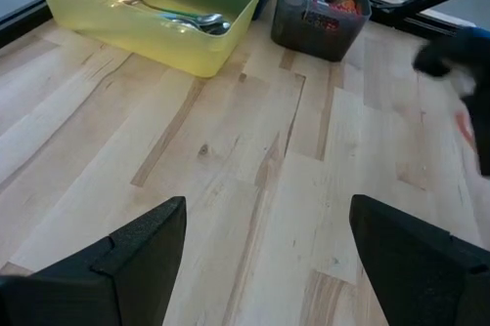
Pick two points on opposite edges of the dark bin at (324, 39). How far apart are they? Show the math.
Physical size ≈ 12.9 cm
Edge pixels: (277, 4), (364, 21)
Apparent size = √((364 − 277)² + (21 − 4)²) = 89 px
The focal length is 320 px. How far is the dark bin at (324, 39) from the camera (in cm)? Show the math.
Distance from the camera = focal length × physical size ÷ apparent size = 320 × 12.9 ÷ 89 = 46.4 cm
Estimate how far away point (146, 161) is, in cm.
30.9
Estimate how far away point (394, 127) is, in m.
0.42
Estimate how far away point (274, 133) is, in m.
0.37
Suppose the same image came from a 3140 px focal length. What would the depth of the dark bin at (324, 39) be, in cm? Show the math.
Distance from the camera = focal length × physical size ÷ apparent size = 3140 × 12.9 ÷ 89 = 455.1 cm
